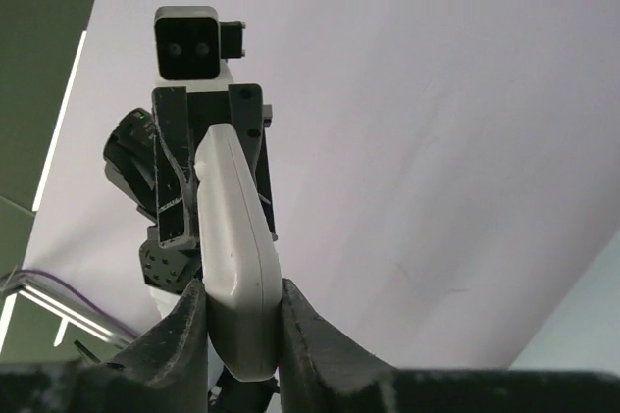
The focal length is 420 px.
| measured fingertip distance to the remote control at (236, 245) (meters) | 0.025 |
